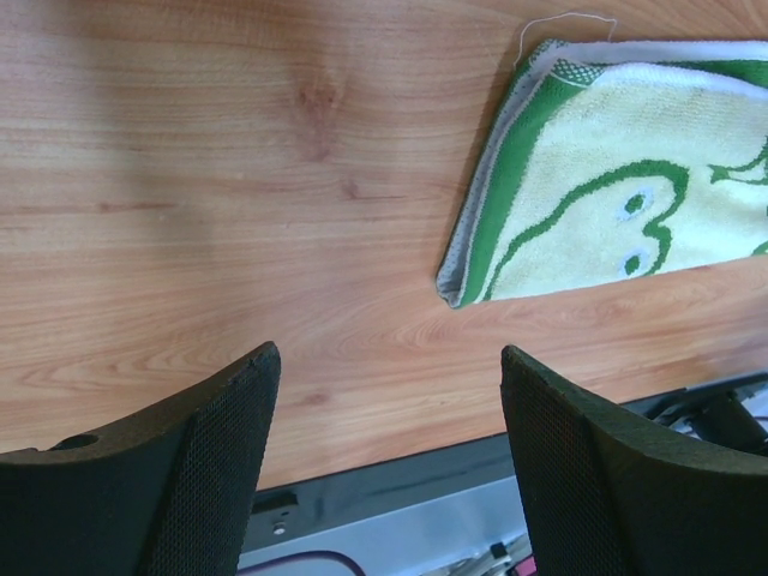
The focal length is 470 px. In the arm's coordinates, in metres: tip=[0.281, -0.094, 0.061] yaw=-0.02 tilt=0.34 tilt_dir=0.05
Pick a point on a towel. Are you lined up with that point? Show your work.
Towel: at (619, 171)
Spot straight below the gripper: (342, 246)
Offset right in the image ≈ 0.117 m
Offset up in the image ≈ 0.015 m
Image right, in the arm's axes = (cos(yaw), sin(yaw)) = (cos(-0.02), sin(-0.02)) = (1.000, -0.020)
Image up, in the arm's axes = (-sin(yaw), cos(yaw)) = (0.020, 1.000)
Move = offset right × image right + offset up × image up = 0.117 × (1.000, -0.020) + 0.015 × (0.020, 1.000) = (0.117, 0.013) m
Target = tip + move = (0.281, -0.094) + (0.117, 0.013) = (0.398, -0.081) m
Length of the move = √(0.117² + 0.013²) = 0.118 m
Lined up (within 0.02 m)? 0.118 ≥ 0.02, so no
